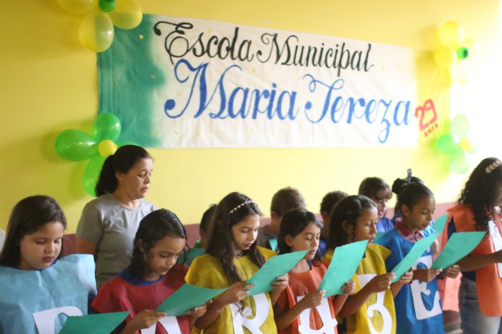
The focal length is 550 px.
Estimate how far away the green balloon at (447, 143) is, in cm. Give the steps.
Endpoints: (436, 145), (458, 145)
Actual size: about 19.0 cm
Apparent size = 458 - 436 = 22 px
Distance = focal length * actual size / apparent size = 550 * 19.0 / 22 = 475.0 cm
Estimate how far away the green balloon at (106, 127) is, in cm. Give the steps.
Endpoints: (91, 127), (121, 127)
Actual size: about 16.5 cm
Apparent size = 121 - 91 = 30 px
Distance = focal length * actual size / apparent size = 550 * 16.5 / 30 = 302.5 cm
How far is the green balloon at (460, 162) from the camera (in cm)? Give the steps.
Endpoints: (460, 148), (460, 174)
Actual size: about 21.8 cm
Apparent size = 174 - 148 = 26 px
Distance = focal length * actual size / apparent size = 550 * 21.8 / 26 = 461.2 cm
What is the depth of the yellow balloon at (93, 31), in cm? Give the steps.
Endpoints: (96, 10), (96, 52)
Actual size: about 22.8 cm
Apparent size = 52 - 10 = 42 px
Distance = focal length * actual size / apparent size = 550 * 22.8 / 42 = 298.6 cm
